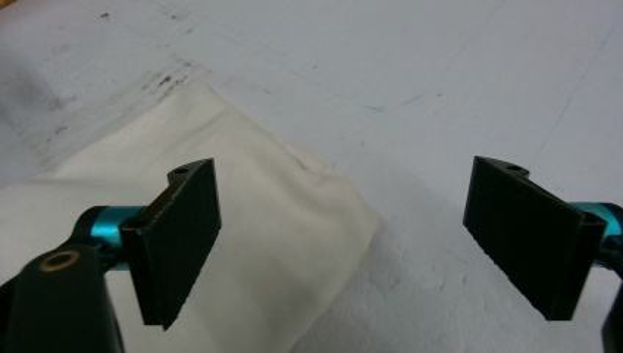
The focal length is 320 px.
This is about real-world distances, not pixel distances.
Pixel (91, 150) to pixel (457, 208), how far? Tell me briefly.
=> From pixel (91, 150) to pixel (457, 208) it is 0.23 metres.
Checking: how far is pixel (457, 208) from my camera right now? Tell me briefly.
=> The range from the camera to pixel (457, 208) is 0.16 metres.
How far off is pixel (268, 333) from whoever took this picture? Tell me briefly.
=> The camera is separated from pixel (268, 333) by 0.14 metres.
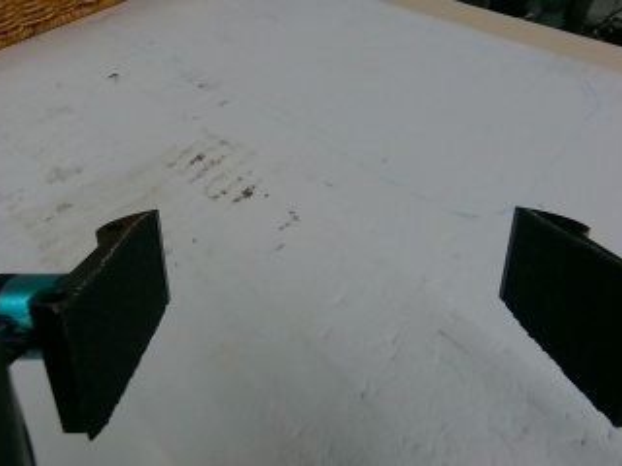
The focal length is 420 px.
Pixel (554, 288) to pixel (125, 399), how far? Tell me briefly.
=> From pixel (554, 288) to pixel (125, 399) it is 0.15 metres.
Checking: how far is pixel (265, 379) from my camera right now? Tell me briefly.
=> The range from the camera to pixel (265, 379) is 0.17 metres.
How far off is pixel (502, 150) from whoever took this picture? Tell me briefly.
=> The camera is separated from pixel (502, 150) by 0.26 metres.
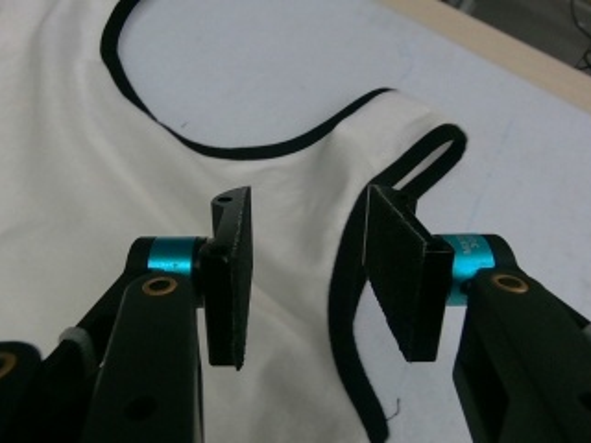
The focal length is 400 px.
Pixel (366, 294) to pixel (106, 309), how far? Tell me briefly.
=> From pixel (366, 294) to pixel (106, 309) it is 0.12 metres.
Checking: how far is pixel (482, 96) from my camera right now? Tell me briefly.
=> The range from the camera to pixel (482, 96) is 0.26 metres.
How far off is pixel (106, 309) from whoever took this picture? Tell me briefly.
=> The camera is separated from pixel (106, 309) by 0.07 metres.
